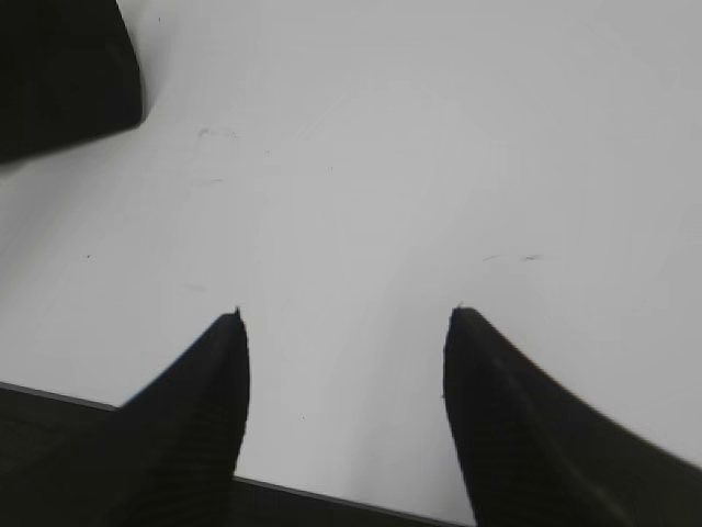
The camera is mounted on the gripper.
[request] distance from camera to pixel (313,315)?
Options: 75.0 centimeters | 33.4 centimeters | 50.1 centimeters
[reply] 33.4 centimeters
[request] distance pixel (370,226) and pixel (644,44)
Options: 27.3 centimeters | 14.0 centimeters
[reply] 27.3 centimeters
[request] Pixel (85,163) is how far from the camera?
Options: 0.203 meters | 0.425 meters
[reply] 0.425 meters
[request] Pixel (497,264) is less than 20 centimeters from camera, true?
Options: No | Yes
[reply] No
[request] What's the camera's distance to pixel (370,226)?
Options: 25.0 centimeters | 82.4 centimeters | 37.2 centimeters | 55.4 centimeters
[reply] 37.2 centimeters
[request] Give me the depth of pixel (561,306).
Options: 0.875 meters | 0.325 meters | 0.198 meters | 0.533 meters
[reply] 0.325 meters
